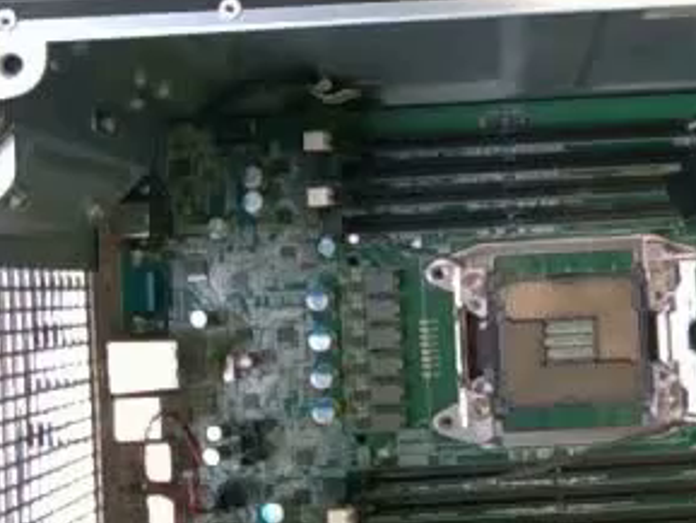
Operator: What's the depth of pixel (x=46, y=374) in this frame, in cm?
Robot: 31.1 cm
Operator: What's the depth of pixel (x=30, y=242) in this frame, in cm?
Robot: 30.4 cm
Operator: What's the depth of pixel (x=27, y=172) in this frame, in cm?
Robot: 25.0 cm
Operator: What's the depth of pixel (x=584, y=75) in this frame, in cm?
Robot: 32.7 cm
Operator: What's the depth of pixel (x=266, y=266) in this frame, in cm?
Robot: 37.1 cm
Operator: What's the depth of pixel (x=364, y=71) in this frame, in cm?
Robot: 32.1 cm
